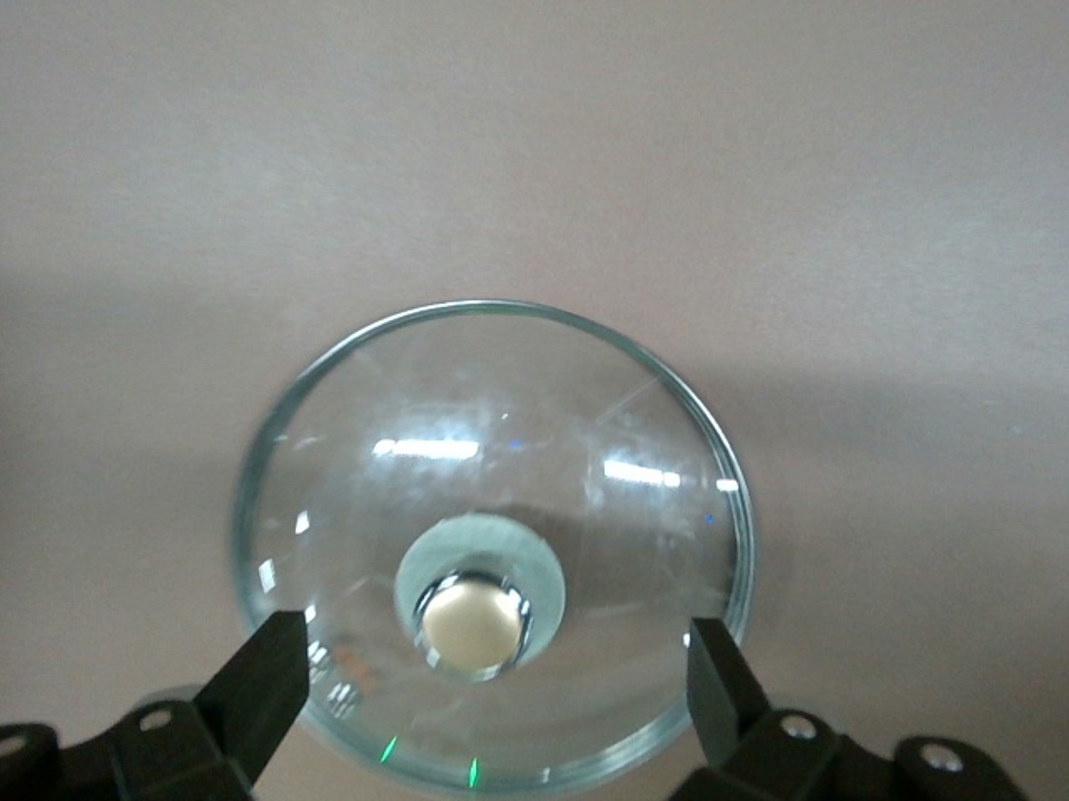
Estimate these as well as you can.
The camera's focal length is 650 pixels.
Question: how wide would u say the beige knob is
A rough figure will do. Write numbers in words.
Answer: Four centimetres

Question: What's the depth to the beige knob? A rough figure will do. Write numbers in words.
Answer: Twenty-five centimetres

